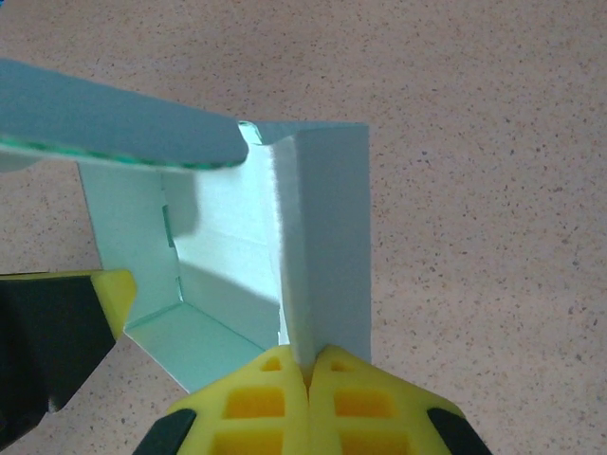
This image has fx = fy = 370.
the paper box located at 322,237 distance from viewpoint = 8.5 centimetres
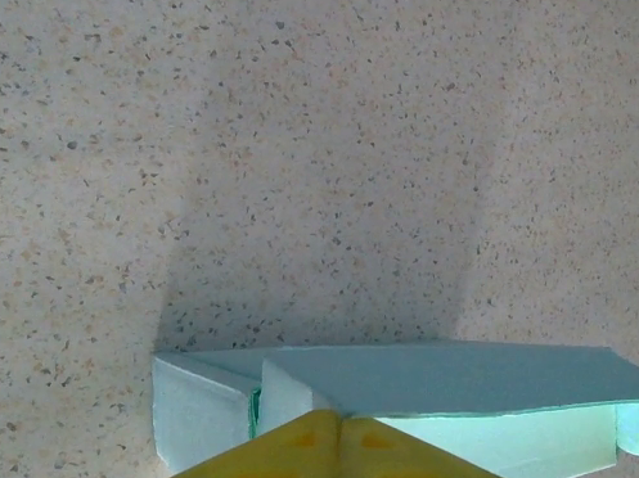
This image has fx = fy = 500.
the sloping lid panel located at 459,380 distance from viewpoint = 13.8 centimetres
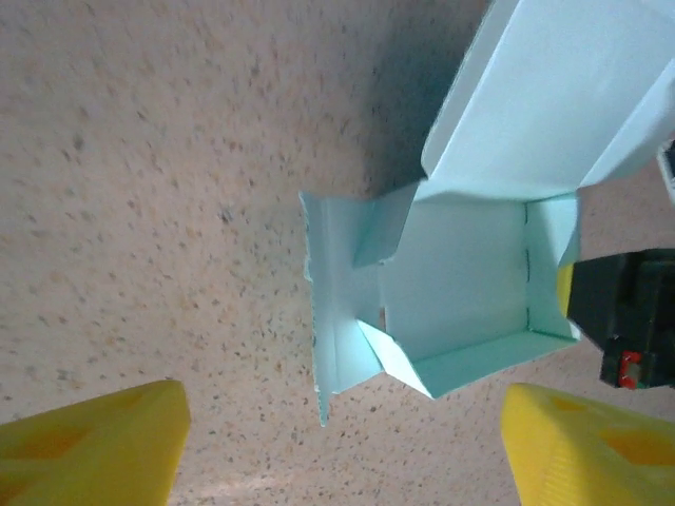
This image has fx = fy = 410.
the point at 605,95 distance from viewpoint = 18.8 centimetres
